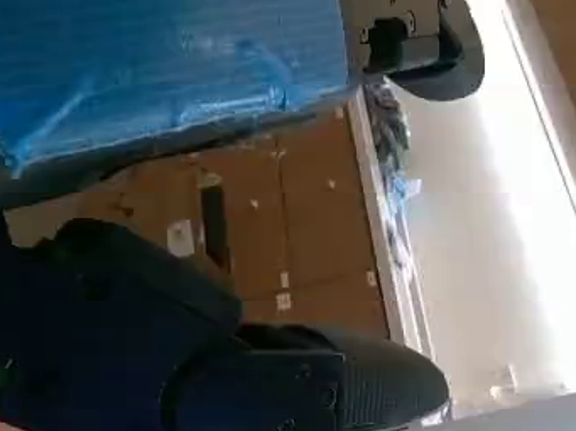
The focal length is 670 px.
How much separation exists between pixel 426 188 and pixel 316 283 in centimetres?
70.0

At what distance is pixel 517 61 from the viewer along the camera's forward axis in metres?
2.547

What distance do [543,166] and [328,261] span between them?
92.1 centimetres

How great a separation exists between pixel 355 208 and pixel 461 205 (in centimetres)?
51.1

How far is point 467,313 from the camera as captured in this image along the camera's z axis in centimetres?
216.8

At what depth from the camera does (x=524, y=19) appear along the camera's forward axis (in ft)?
7.560

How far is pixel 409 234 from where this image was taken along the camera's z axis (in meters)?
2.381

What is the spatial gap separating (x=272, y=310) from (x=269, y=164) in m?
0.525

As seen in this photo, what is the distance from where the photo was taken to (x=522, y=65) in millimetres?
2387

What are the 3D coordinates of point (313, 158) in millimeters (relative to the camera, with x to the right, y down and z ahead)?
(90, -189, 2225)

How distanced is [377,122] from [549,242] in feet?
2.582

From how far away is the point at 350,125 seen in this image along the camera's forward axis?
7.361 feet

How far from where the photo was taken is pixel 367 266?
1.972 m

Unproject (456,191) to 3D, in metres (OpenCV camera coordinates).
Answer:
(0.627, -0.087, 2.410)

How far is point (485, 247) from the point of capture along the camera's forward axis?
2.261 m

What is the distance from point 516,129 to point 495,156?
13.9 centimetres

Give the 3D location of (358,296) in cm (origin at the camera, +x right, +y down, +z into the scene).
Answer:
(21.1, 23.9, 193.0)

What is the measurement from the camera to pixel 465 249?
228.4 cm
